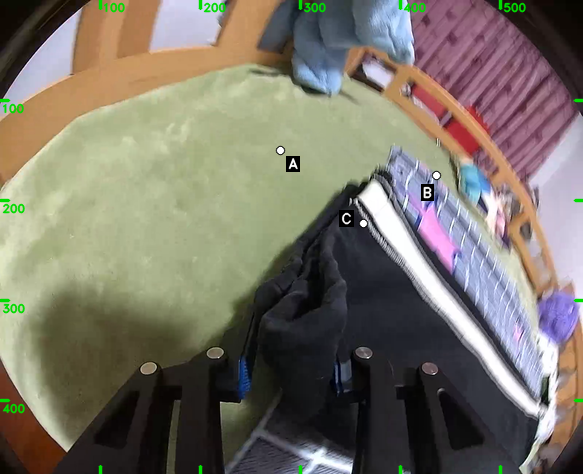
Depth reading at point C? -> 16.8cm
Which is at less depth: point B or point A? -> Point A
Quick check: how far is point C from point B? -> 53.8cm
